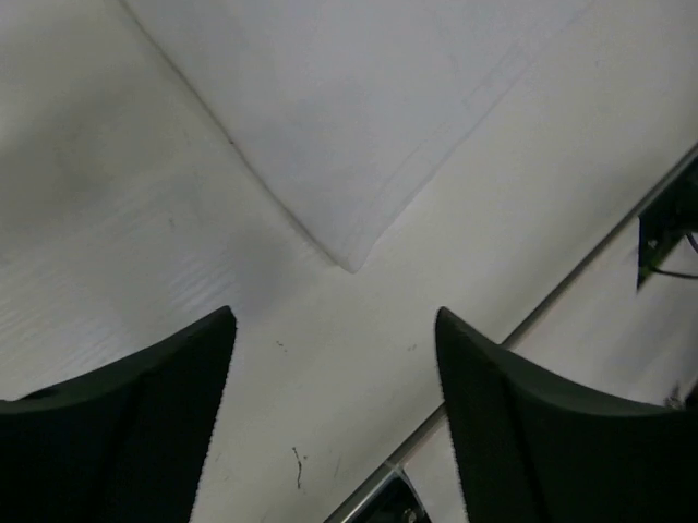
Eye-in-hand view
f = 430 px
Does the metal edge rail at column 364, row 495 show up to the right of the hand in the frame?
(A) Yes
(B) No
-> A
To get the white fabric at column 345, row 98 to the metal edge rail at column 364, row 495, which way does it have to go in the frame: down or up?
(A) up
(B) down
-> B
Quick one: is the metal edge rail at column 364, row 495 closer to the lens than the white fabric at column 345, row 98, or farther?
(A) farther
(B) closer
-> A
